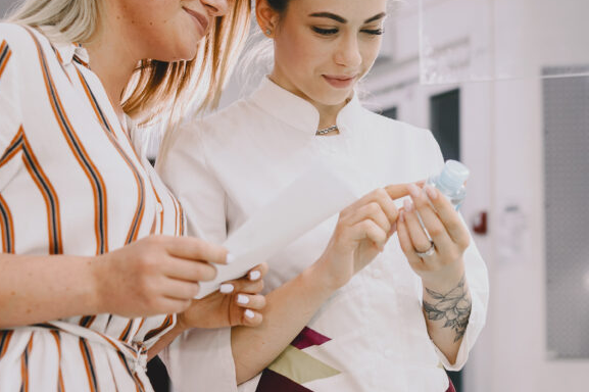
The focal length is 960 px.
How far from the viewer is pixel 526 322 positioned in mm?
4466

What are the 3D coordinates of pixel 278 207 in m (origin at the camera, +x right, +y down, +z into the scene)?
(-0.02, 0.01, 1.06)

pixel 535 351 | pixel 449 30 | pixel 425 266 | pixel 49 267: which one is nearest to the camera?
pixel 49 267

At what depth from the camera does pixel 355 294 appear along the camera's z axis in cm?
129

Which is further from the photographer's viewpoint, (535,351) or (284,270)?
(535,351)

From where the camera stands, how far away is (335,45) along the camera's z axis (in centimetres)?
134

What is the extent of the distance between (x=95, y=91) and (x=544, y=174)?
143 inches

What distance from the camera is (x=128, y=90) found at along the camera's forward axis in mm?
1457

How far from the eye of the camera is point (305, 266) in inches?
51.9

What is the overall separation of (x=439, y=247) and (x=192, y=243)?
37 cm

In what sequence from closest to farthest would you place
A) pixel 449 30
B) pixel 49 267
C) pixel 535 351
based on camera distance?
pixel 49 267 < pixel 449 30 < pixel 535 351

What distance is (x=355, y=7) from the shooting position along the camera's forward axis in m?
1.33

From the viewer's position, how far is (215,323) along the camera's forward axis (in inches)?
49.3

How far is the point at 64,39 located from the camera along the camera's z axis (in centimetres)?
119

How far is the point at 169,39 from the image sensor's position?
1278 millimetres

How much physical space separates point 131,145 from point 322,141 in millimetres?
302

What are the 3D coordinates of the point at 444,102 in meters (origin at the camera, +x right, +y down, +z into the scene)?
(0.80, -0.50, 5.04)

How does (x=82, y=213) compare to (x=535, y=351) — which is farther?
(x=535, y=351)

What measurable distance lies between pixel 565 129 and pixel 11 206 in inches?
150

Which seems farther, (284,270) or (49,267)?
(284,270)

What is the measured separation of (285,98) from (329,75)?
3.2 inches

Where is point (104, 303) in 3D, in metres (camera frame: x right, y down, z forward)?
(-0.19, 0.11, 0.98)

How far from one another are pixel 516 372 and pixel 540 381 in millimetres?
119
